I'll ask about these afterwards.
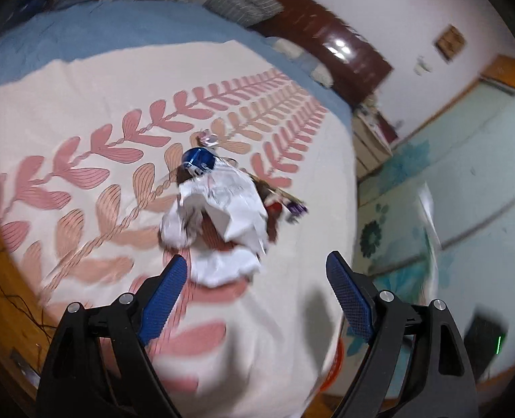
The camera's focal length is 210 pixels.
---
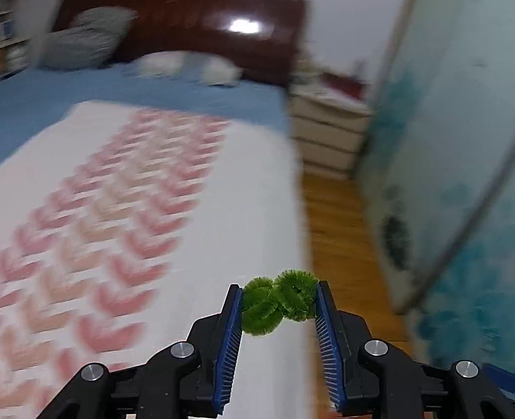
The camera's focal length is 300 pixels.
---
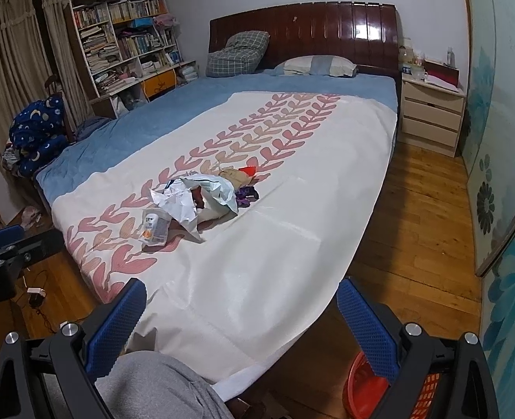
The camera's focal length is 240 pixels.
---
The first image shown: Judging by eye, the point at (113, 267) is 6.0 inches from the camera.
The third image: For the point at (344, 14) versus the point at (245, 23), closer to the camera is the point at (344, 14).
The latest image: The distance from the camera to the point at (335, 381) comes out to 23.0 inches.
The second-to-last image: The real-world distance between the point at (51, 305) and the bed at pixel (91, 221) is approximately 8.2 inches.
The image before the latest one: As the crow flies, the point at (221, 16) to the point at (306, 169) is 46.3 inches.
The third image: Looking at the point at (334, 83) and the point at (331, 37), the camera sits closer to the point at (334, 83).
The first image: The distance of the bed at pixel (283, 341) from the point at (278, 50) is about 67.3 inches.
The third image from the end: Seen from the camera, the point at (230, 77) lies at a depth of 21.0 inches.
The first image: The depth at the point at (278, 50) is 47.9 inches.
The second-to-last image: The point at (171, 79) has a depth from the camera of 57.8 inches.
